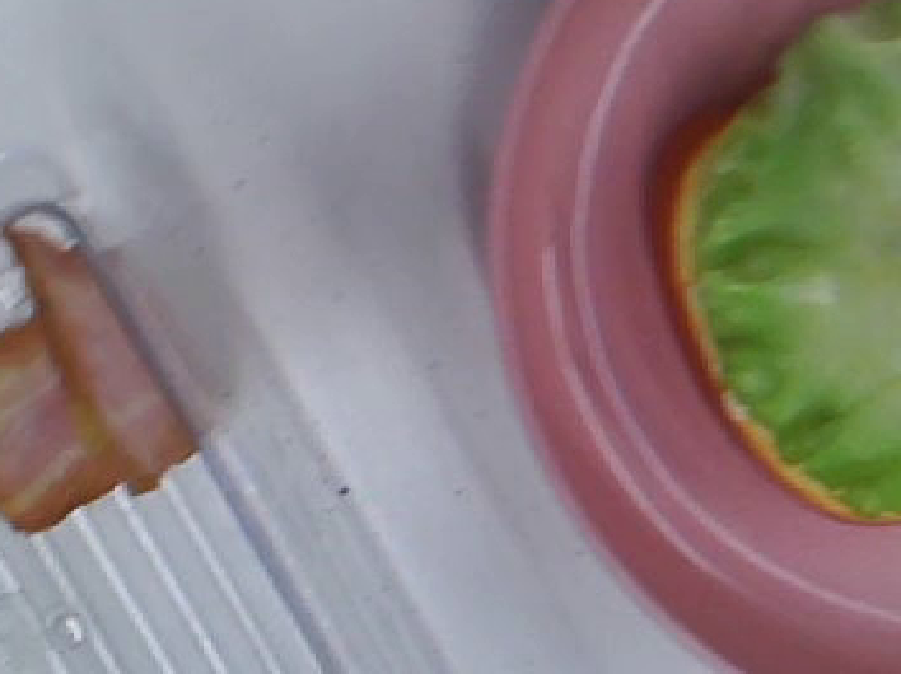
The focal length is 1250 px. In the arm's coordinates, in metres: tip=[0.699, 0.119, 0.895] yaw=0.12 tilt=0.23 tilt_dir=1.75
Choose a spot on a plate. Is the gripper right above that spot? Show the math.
Plate: pixel (599, 197)
Spot straight below the gripper: (423, 335)
Error right in the image ≈ 0.038 m
Error up in the image ≈ 0.033 m
Image right, in the arm's axes = (cos(yaw), sin(yaw)) = (cos(0.12), sin(0.12)) = (0.993, 0.120)
Image up, in the arm's axes = (-sin(yaw), cos(yaw)) = (-0.120, 0.993)
Move = error right × image right + error up × image up = 0.038 × (0.993, 0.120) + 0.033 × (-0.120, 0.993) = (0.034, 0.037) m
Goal = tip + move = (0.699, 0.119) + (0.034, 0.037) = (0.733, 0.156) m
Distance to move = √(0.034² + 0.037²) = 0.050 m
Lined up (within 0.02 m)? 0.050 ≥ 0.02, so no
